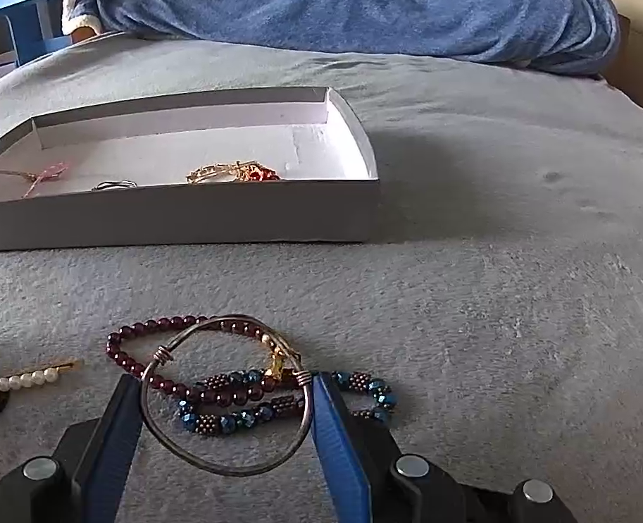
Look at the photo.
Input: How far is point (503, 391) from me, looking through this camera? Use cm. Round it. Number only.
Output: 16
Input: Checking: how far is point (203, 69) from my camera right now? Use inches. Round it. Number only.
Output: 24
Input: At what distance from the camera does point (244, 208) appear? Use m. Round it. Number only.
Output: 0.22
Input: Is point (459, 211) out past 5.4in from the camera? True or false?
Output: True
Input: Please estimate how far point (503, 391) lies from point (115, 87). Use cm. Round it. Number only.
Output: 62
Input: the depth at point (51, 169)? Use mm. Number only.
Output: 310
